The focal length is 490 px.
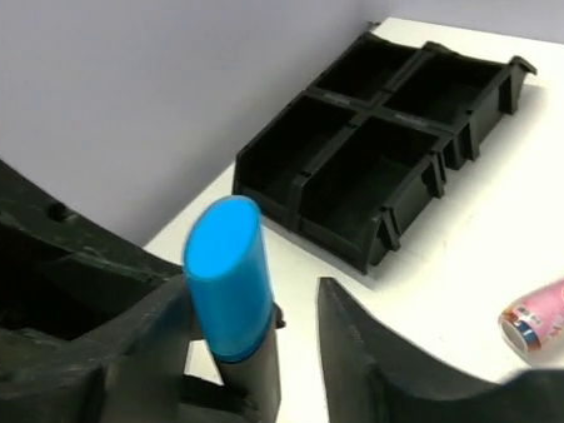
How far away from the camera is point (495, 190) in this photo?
57.7cm

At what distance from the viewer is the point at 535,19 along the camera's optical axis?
0.697m

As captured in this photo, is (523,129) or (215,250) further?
(523,129)

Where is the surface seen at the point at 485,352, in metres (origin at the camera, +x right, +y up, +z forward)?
(0.194, -0.134, 0.465)

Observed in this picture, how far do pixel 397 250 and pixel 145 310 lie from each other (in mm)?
490

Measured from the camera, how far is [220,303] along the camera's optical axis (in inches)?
4.27

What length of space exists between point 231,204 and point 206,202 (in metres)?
0.649

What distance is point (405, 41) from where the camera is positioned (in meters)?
0.830

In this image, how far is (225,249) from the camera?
0.105 meters

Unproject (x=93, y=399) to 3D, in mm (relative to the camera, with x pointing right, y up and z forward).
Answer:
(-26, -26, 66)

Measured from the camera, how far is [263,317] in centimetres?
12.2

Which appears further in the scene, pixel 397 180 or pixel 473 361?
pixel 397 180

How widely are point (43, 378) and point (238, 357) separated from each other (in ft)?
0.198

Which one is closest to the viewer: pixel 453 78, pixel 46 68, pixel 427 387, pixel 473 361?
pixel 427 387

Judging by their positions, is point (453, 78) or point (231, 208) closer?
point (231, 208)

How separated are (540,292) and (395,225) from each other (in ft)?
0.516

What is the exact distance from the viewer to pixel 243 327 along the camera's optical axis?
0.386 ft

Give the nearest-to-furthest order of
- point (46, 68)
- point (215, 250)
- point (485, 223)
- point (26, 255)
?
1. point (215, 250)
2. point (26, 255)
3. point (485, 223)
4. point (46, 68)

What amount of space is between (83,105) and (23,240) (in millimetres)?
544

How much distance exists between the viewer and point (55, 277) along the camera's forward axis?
0.508 feet

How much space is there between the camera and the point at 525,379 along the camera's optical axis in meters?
0.034

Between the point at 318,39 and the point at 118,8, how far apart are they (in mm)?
374

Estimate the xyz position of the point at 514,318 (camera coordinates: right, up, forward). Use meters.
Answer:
(0.205, -0.094, 0.432)
